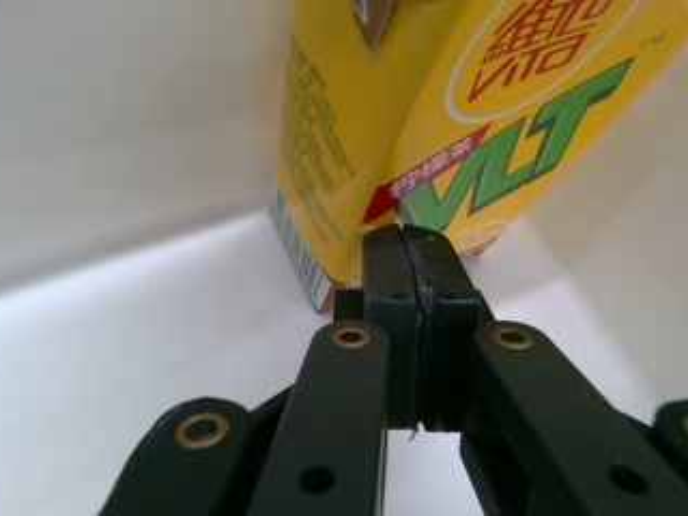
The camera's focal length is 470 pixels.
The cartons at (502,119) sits 8.6 cm from the camera.
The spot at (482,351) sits 6.9 cm from the camera.
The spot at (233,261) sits 14.7 cm from the camera.
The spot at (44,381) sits 12.4 cm from the camera.
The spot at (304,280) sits 14.3 cm from the camera.
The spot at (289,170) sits 12.6 cm from the camera.
